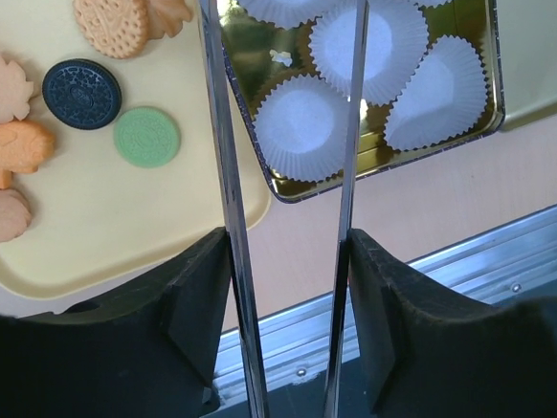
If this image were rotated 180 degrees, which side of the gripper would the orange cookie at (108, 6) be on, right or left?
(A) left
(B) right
(B)
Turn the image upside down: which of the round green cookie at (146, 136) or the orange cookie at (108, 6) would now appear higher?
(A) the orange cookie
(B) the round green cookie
(B)
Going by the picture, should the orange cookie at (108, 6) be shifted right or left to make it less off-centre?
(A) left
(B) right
(B)
